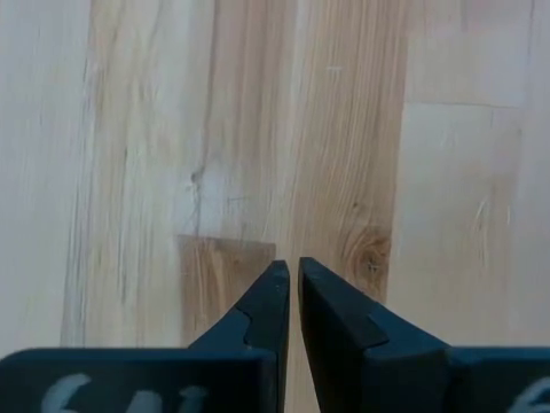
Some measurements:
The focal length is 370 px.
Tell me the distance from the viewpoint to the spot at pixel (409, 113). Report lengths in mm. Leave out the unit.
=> 147
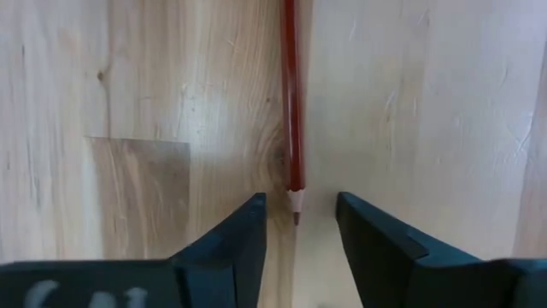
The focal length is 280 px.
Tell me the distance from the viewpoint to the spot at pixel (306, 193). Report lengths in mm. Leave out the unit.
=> 107
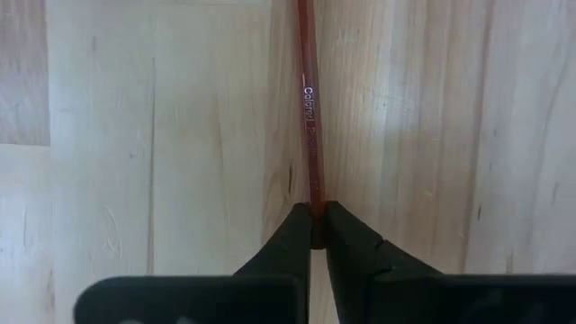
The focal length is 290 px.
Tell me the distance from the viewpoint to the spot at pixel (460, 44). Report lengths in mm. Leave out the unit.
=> 85
